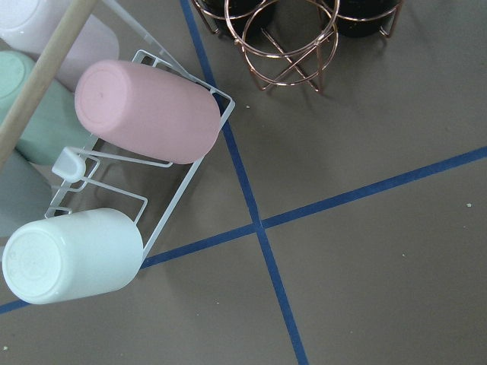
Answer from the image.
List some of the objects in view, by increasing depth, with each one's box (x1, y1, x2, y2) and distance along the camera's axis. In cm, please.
wooden stick: [0, 0, 97, 171], 24.4 cm
white wire cup rack: [45, 49, 235, 262], 24.7 cm
pink cup: [75, 60, 221, 163], 25.1 cm
white cup: [2, 208, 143, 304], 25.2 cm
white cup: [0, 0, 119, 91], 26.9 cm
mint green cup: [0, 51, 91, 165], 30.6 cm
gray cup: [0, 151, 52, 237], 31.9 cm

